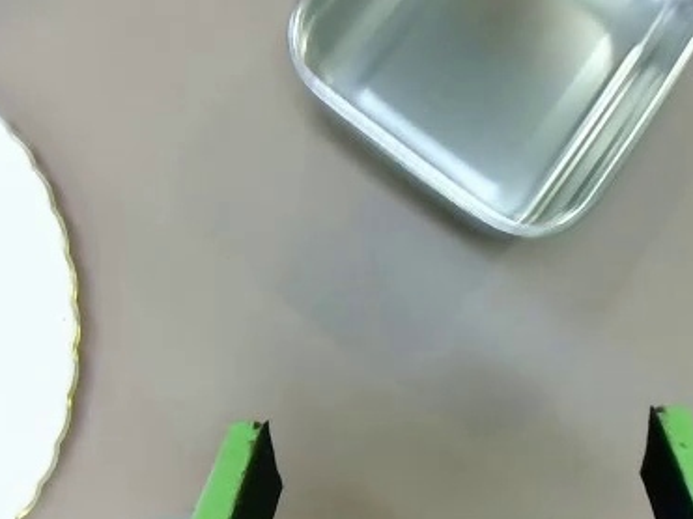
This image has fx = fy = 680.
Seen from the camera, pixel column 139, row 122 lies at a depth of 278 mm.
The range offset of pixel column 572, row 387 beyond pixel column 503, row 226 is 44 mm.
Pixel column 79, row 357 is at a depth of 266 mm.
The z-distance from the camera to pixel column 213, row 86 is 280 mm.
